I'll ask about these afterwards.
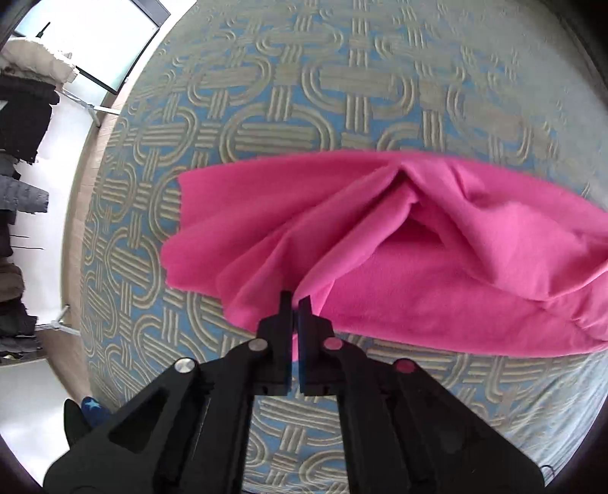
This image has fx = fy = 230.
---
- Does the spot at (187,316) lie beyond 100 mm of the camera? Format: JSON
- {"result": true}
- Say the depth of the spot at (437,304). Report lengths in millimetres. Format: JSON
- {"result_mm": 115}
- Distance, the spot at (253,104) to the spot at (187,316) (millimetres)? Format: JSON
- {"result_mm": 200}
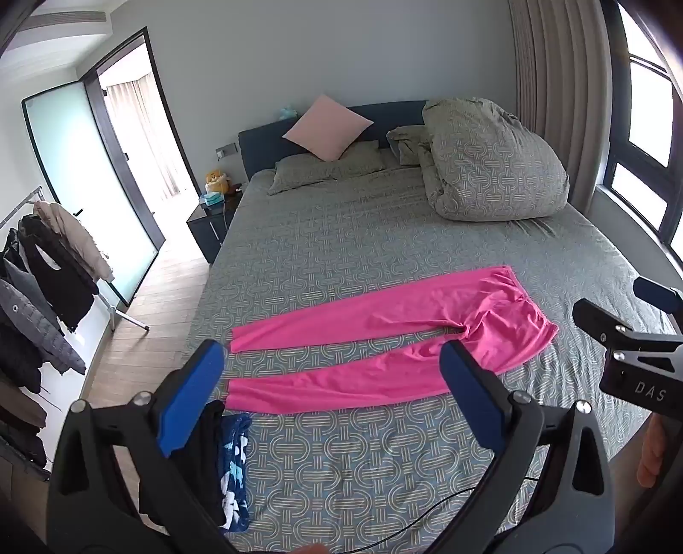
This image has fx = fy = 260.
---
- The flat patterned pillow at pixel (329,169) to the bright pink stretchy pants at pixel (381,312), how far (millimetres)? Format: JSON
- {"result_mm": 1100}
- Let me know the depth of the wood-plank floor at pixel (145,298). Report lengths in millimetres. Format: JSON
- {"result_mm": 1961}
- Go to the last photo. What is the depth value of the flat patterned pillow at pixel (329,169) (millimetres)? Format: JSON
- {"result_mm": 1490}
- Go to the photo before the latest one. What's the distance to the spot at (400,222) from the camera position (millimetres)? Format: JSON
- {"result_mm": 107}
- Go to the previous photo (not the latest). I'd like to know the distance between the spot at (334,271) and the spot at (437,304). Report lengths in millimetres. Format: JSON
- {"result_mm": 68}
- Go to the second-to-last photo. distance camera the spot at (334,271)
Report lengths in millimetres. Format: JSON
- {"result_mm": 110}
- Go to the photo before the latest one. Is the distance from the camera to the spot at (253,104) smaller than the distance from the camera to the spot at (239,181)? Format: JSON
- {"result": false}
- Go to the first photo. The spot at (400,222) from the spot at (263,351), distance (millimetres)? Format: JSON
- {"result_mm": 86}
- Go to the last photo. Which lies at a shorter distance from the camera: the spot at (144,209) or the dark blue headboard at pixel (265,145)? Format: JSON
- {"result": "dark blue headboard at pixel (265,145)"}
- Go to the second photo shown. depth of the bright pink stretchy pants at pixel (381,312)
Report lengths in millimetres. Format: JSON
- {"result_mm": 673}
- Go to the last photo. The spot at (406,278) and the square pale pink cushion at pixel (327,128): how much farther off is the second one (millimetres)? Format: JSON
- {"result_mm": 744}
